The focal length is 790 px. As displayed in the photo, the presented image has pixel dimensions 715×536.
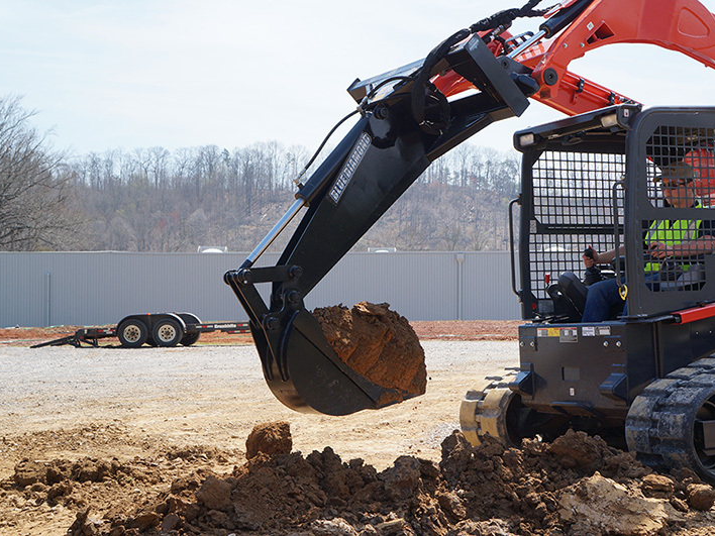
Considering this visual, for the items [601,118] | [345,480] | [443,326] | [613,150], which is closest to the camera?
[345,480]

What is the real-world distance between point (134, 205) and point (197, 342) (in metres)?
53.7

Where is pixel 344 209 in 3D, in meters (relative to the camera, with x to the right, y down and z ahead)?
(-0.08, -0.39, 5.23)

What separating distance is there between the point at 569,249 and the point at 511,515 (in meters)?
3.03

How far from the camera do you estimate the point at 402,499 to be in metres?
4.60

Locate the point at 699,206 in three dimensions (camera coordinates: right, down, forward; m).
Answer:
(2.49, -0.45, 5.75)

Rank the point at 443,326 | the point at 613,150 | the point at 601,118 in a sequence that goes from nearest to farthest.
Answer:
the point at 601,118, the point at 613,150, the point at 443,326

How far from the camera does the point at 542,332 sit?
6.00 m

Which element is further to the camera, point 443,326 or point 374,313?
point 443,326

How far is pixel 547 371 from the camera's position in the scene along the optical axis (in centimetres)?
597

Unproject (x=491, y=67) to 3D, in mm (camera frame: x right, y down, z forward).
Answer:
(890, -1336, 5260)

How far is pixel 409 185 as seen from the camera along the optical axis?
5.79 m

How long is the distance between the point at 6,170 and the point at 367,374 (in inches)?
1679

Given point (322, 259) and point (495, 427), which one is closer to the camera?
point (322, 259)

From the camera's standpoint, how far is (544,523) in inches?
178

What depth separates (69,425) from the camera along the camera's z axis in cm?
908

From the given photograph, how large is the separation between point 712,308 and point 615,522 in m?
1.99

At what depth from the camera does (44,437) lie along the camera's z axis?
25.9 feet

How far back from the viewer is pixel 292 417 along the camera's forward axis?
370 inches

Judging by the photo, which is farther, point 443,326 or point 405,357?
point 443,326

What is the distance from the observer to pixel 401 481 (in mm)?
4639

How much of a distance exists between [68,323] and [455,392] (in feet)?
80.0

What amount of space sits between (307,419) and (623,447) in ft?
12.5
